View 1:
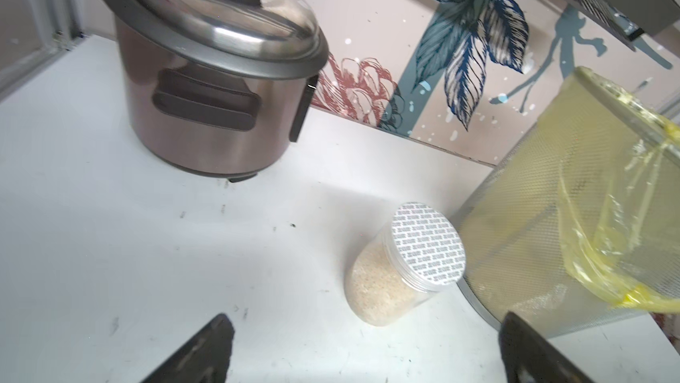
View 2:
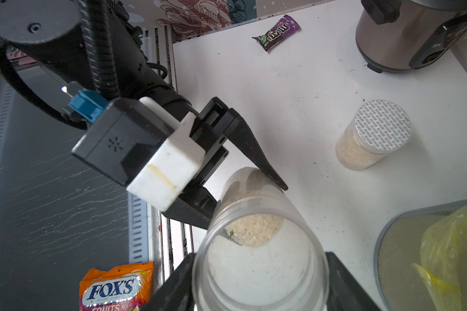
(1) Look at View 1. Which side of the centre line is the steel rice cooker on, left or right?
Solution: left
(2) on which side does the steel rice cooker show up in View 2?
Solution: right
